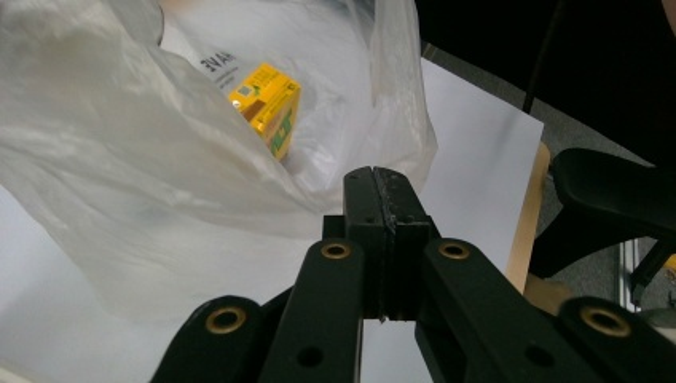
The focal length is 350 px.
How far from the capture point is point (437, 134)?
43.8cm

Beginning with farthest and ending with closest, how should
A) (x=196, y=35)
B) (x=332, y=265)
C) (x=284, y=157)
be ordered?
(x=196, y=35) → (x=284, y=157) → (x=332, y=265)

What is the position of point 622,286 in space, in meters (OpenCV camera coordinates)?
(1.055, 0.353, 1.260)

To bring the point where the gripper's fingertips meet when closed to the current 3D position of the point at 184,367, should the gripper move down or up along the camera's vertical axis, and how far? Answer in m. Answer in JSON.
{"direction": "down", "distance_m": 0.019}

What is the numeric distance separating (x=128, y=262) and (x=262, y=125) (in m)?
0.169

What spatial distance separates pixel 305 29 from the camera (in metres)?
0.479

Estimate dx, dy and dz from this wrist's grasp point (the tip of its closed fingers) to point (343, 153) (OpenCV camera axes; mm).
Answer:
(-2, -49, 284)

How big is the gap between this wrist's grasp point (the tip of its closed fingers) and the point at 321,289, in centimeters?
5.2

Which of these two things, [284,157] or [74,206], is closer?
[74,206]

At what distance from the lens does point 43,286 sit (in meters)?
0.275

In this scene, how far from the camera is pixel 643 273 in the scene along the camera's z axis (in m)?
1.233

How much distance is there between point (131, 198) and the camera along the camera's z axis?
0.314 m

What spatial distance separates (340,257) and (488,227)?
364 millimetres

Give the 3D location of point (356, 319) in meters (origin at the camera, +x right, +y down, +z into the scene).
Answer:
(0.003, 0.021, 0.057)

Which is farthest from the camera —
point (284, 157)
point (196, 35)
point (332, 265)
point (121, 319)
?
point (196, 35)

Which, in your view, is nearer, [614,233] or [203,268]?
[203,268]

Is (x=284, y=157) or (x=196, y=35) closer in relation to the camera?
(x=284, y=157)

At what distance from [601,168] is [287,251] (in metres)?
0.400

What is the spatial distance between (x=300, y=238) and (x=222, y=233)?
2.88 inches

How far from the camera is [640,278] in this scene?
4.073 ft

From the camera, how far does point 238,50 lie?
43.6cm

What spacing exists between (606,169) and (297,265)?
1.314ft

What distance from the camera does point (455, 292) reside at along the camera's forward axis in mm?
62

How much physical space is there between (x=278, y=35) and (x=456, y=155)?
283 millimetres

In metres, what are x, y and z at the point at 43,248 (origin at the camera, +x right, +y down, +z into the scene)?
(-0.245, 0.048, 0.287)

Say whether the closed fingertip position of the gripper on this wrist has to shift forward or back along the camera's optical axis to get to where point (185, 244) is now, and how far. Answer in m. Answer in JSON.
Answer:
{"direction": "forward", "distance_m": 0.195}

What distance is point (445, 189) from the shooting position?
0.404 meters
